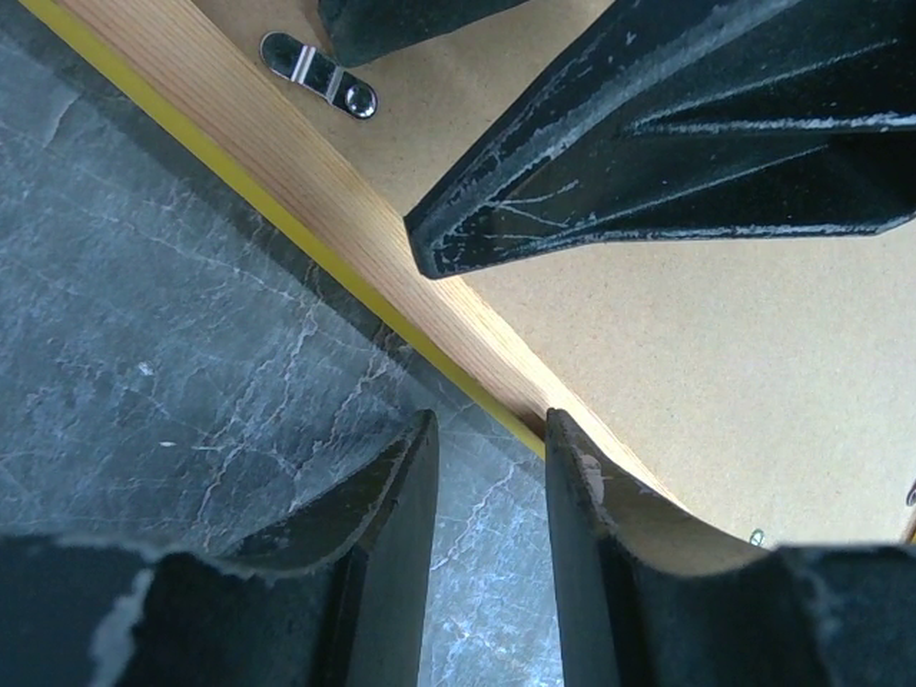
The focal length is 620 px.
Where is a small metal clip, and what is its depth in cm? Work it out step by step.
Location: (291, 57)
Opposite edges: (261, 42), (377, 106)
Size in the image = sqrt((377 - 261)^2 + (106 - 42)^2) = 132 px
Actual size ≈ 2.4 cm
Distance = focal length * actual size / size in the image = 620 * 2.4 / 132 = 11.3 cm
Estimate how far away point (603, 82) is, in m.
0.07
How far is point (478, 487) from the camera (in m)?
0.17
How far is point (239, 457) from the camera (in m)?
0.13
